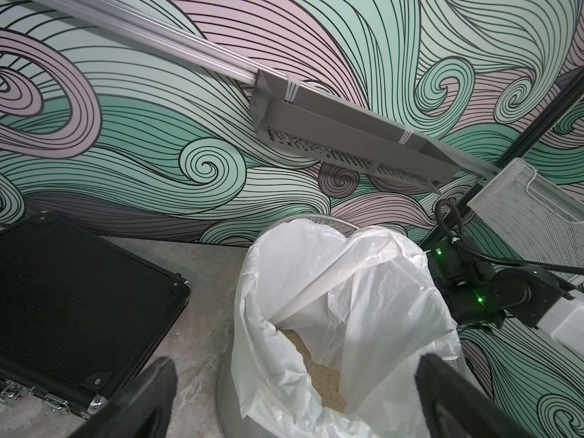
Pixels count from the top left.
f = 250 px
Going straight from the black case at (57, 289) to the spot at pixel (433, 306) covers 0.539 m.
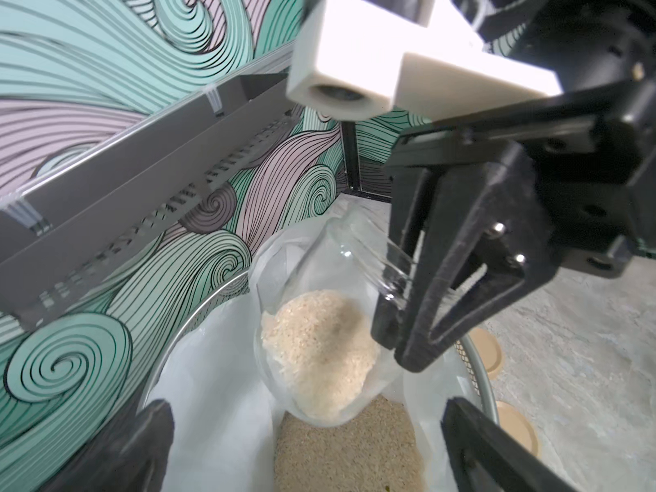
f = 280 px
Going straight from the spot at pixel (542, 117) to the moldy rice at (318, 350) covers 0.148 m.
